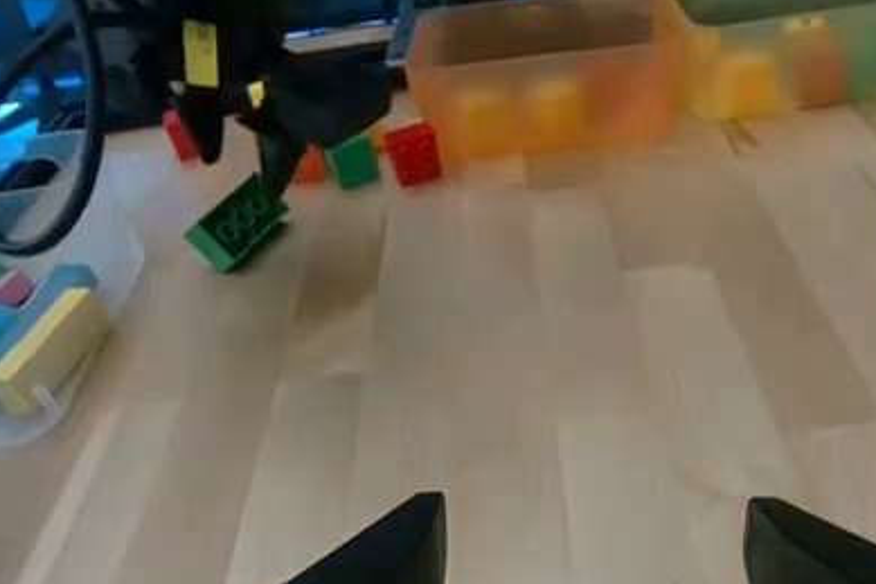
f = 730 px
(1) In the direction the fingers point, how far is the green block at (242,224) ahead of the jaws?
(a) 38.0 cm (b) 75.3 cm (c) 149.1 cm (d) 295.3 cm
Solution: a
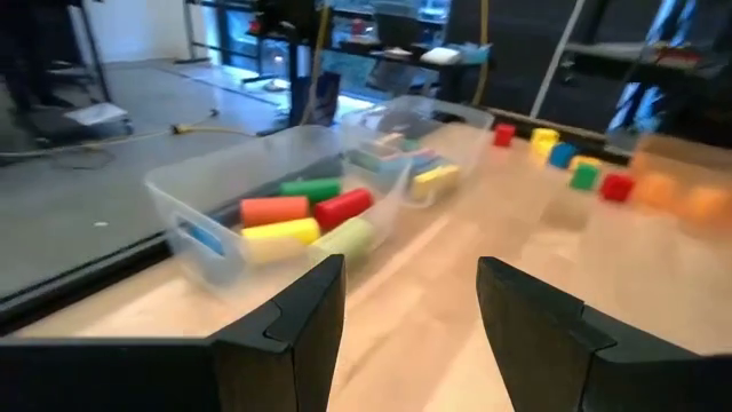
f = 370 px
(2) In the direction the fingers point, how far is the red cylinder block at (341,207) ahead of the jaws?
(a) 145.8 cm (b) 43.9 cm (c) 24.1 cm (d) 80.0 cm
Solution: c
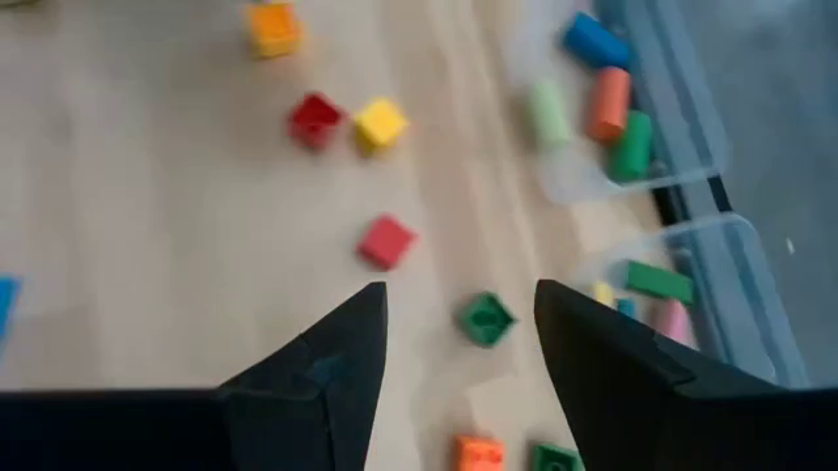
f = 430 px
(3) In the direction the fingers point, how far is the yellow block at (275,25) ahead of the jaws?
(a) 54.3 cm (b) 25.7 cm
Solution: b
